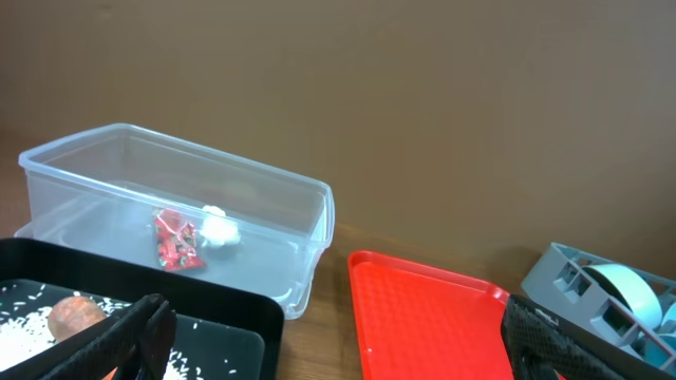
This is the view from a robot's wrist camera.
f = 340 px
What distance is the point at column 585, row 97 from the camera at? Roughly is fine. 58cm
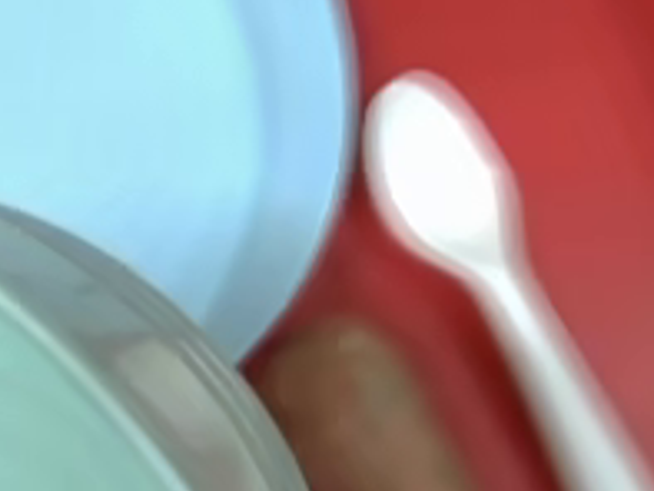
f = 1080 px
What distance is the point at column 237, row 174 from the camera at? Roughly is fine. 28cm
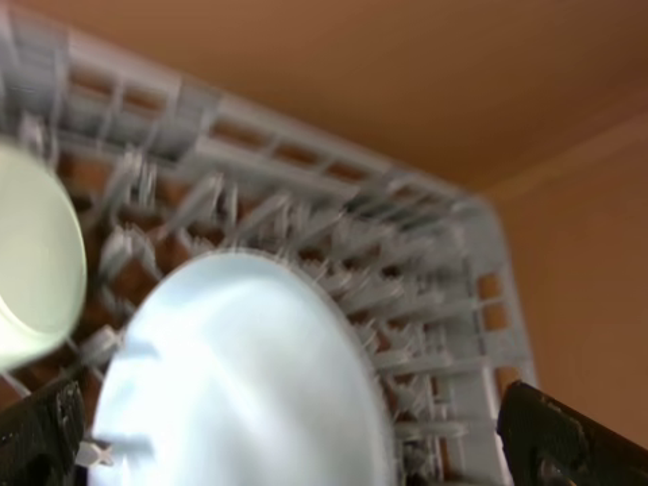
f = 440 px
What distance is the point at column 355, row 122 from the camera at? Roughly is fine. 43cm
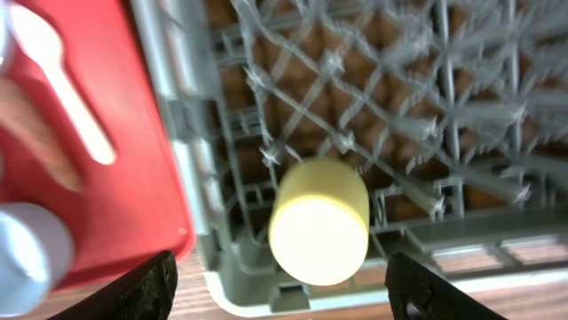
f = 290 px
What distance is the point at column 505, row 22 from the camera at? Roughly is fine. 23cm
